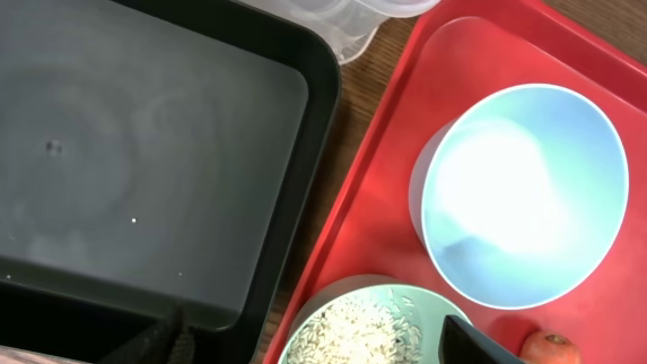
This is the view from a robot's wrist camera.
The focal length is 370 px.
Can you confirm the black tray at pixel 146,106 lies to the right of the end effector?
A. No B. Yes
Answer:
A. No
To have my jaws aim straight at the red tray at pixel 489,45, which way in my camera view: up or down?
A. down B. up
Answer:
B. up
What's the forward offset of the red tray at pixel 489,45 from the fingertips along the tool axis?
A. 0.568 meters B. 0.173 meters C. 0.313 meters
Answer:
B. 0.173 meters
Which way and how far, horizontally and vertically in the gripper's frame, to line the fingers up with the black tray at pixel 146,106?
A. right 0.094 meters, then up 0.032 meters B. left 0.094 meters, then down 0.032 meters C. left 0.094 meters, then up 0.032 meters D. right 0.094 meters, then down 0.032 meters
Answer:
C. left 0.094 meters, then up 0.032 meters
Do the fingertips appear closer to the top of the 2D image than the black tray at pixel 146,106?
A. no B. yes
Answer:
A. no
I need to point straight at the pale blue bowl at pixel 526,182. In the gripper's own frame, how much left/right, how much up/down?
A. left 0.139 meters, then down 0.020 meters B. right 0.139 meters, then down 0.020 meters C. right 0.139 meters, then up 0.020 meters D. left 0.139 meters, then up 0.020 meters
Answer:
B. right 0.139 meters, then down 0.020 meters
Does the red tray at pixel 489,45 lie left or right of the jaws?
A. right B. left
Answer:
A. right
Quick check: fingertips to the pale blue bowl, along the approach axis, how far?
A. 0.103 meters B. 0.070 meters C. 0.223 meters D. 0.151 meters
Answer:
D. 0.151 meters
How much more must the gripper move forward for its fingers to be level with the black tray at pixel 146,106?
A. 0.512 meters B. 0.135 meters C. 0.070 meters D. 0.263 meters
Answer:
B. 0.135 meters
